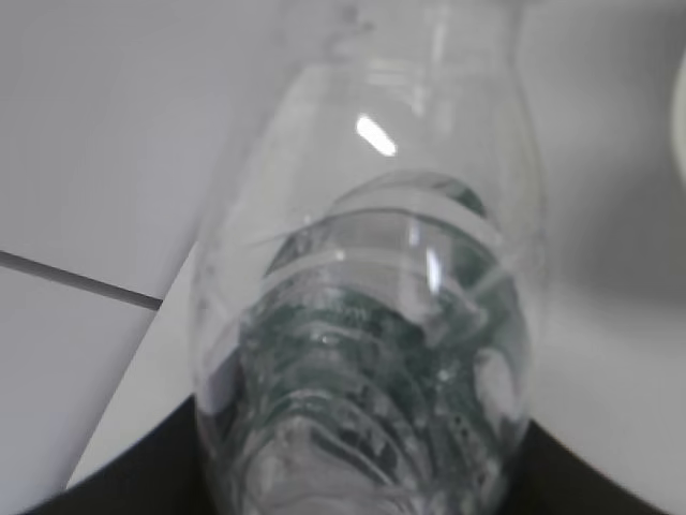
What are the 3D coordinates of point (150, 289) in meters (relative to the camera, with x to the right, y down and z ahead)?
(-0.139, 0.035, 0.382)

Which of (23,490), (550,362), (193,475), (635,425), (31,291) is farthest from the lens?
(23,490)

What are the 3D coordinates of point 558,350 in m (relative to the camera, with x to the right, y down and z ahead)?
(0.089, 0.045, 0.218)

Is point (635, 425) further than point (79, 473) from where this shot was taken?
No

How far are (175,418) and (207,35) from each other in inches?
12.79

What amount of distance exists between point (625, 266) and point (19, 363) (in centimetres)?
34.5

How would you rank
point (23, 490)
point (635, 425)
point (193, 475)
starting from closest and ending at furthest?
1. point (193, 475)
2. point (635, 425)
3. point (23, 490)

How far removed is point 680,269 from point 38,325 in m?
0.349

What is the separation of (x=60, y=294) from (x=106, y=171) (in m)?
0.084

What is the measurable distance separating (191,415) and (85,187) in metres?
0.283

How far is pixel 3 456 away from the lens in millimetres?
346

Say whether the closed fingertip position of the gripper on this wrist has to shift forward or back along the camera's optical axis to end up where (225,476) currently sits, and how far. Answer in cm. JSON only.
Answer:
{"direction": "back", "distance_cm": 2.6}

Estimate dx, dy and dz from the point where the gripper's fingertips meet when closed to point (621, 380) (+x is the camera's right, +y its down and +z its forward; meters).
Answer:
(0.103, 0.021, 0.081)

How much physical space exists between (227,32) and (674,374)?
329 millimetres

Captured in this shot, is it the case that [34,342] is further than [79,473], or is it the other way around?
[79,473]

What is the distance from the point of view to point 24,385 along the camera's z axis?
13.42 inches

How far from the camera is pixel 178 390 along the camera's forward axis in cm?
34.6

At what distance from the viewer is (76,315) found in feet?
1.148

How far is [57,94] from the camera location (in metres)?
0.305

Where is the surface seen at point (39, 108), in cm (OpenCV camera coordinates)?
(-17.1, -7.4, 30.0)

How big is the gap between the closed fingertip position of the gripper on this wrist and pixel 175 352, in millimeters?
271

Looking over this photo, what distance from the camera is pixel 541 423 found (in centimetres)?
21.3

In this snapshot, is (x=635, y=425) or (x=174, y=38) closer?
(x=635, y=425)

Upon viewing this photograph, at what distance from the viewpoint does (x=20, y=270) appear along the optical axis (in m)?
0.319

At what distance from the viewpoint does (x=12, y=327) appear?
0.325m

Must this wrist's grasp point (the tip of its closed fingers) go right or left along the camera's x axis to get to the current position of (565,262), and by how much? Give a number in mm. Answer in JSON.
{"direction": "right", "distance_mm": 94}

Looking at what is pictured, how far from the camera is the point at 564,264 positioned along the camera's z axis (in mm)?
229
